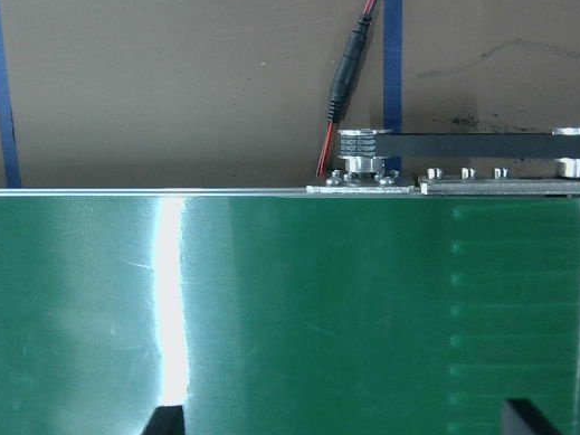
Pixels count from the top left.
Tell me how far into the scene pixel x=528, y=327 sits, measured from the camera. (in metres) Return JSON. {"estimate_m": 0.230}
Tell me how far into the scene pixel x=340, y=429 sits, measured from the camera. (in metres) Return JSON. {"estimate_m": 0.254}
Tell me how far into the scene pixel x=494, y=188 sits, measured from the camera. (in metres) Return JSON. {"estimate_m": 0.220}
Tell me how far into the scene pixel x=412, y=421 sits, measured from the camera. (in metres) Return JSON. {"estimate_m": 0.247}
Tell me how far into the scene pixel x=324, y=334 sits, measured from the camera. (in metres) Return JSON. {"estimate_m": 0.248}
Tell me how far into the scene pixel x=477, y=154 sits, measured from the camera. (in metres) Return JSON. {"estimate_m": 0.229}
